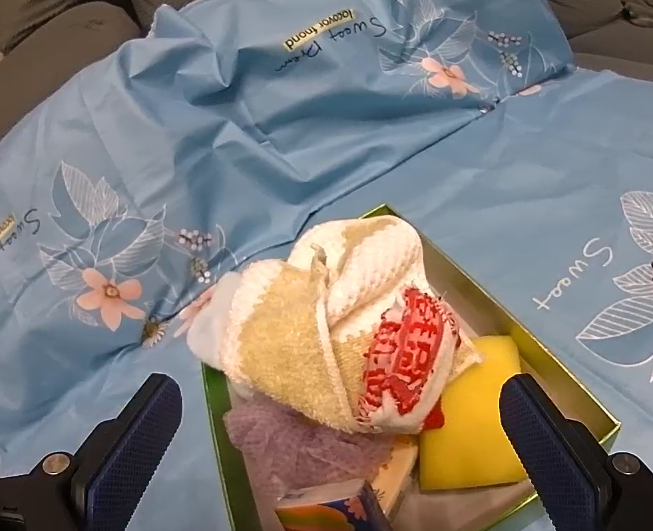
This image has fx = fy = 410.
Q1. I'd like to know the distance between the blue floral sheet near [277, 152] and the spot at pixel [536, 319]. Report lengths in millimeters. Number only. (Use "not visible" if it's out of view.)
A1. 386

Q2. Where in the image do you see a yellow sponge, and how far from the camera (in millimeters)? (Use "not visible" if it's out of view.)
A2. [470, 438], 201 mm

Q3. The spot at pixel [476, 168] nearer to the lens than the green box near [572, 385]? (Use "not visible" if it's out of view.)
A3. no

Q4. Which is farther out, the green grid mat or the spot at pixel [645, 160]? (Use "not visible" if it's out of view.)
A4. not visible

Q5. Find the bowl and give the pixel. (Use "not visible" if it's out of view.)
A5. not visible

Q6. Tell me the distance from the viewpoint to the spot at pixel [244, 240]. Report lengths in millimeters. Number only.
A6. 547

